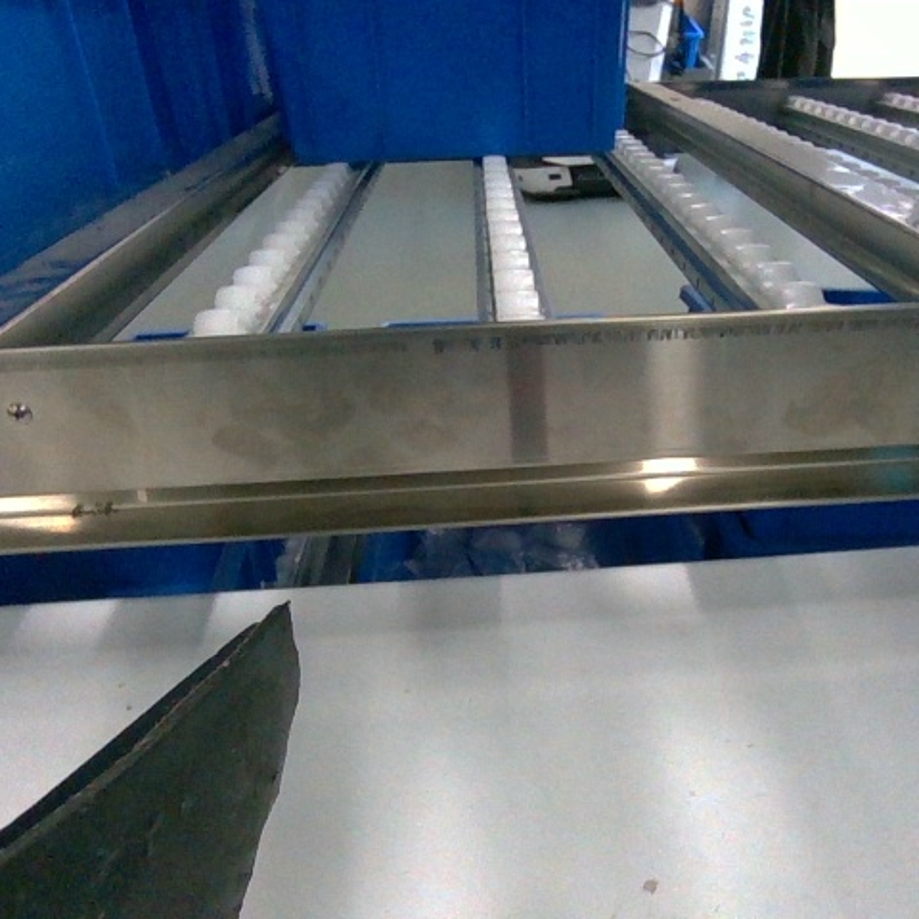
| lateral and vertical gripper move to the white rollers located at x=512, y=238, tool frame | left by 0.9 in; down by 2.1 in |
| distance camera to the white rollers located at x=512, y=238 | 20.0 in |
